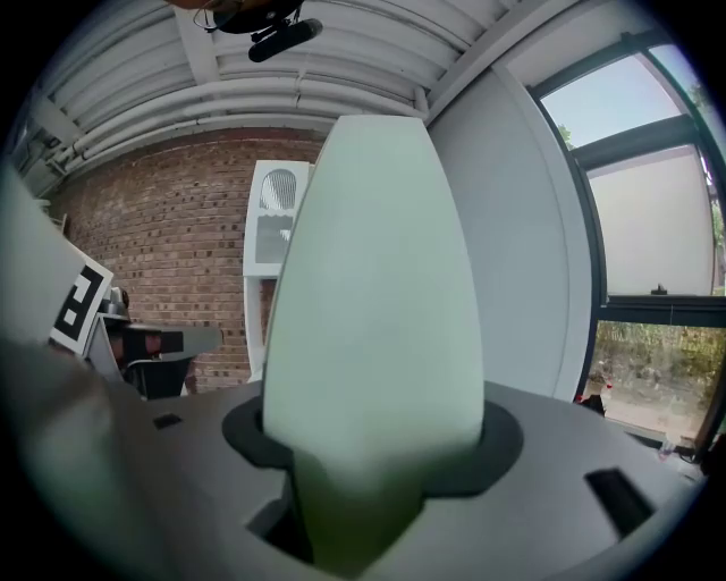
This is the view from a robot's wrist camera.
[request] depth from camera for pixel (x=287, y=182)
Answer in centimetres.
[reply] 78.7
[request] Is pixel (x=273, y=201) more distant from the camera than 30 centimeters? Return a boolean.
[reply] True
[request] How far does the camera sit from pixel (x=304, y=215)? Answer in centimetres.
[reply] 6.9
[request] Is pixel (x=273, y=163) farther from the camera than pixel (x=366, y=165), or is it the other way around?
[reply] pixel (x=273, y=163)
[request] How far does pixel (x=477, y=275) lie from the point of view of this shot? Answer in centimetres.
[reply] 94.7
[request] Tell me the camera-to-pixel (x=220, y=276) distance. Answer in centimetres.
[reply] 93.2
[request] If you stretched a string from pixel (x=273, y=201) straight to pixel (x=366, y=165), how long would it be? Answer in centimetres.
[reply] 93.1
